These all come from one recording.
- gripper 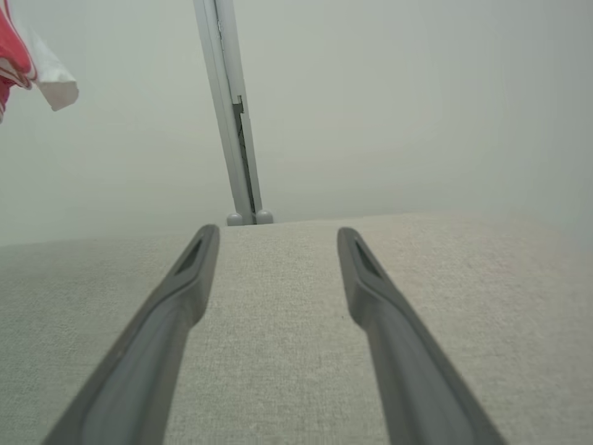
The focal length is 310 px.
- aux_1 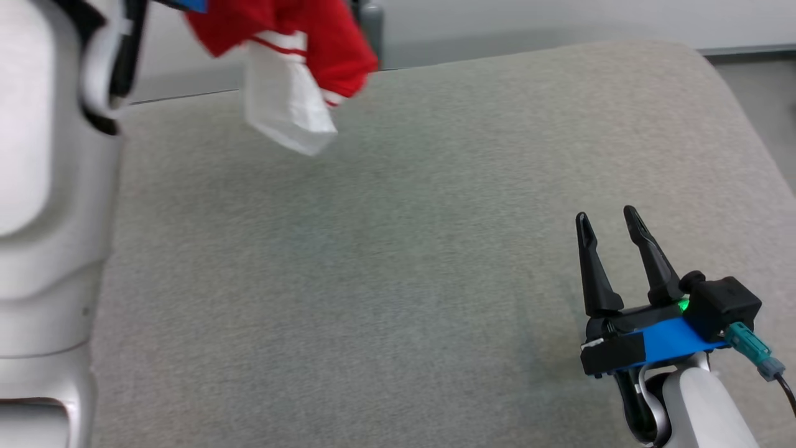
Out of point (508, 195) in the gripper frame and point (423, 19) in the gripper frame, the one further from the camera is point (508, 195) in the gripper frame.
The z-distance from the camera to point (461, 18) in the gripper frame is 514 mm.
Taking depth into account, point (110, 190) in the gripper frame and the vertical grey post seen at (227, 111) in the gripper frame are 338 mm apart.
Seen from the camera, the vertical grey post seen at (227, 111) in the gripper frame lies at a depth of 597 mm.
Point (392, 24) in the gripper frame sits 521 mm from the camera.
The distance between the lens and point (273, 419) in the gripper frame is 183 mm.
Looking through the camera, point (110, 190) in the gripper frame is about 680 mm away.
